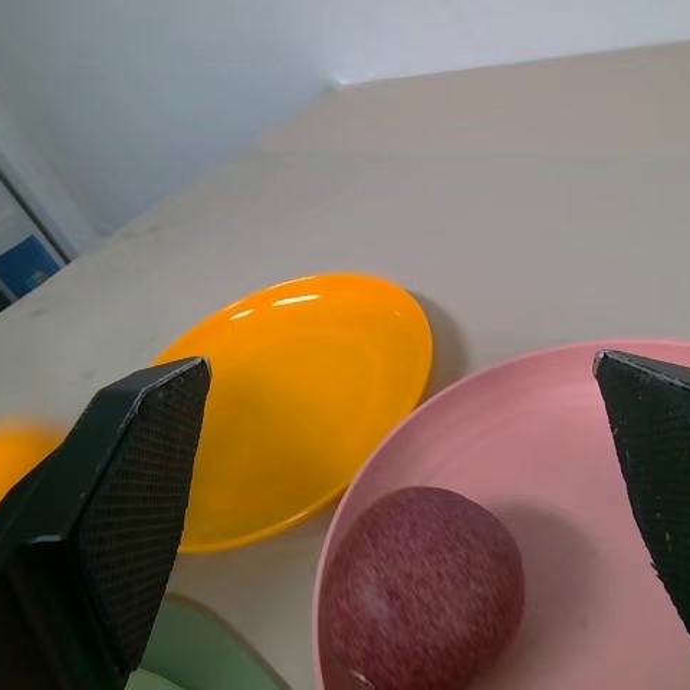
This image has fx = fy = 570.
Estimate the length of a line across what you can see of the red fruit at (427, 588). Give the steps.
Actual span ≈ 6.1 cm
Edges: (325, 588), (522, 588)
Span in the image = 522 − 325 = 197 px
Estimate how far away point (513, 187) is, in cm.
40.7
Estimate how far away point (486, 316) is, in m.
0.308
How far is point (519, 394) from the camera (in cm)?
24.3
